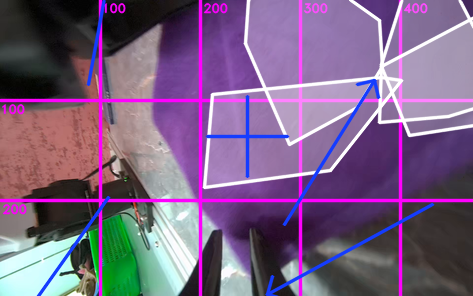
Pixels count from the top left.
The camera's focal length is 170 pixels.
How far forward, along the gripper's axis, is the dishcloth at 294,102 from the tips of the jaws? 0.8 centimeters
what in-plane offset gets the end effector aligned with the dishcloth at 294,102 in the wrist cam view 2.5 centimeters to the right; 7.2 centimeters up
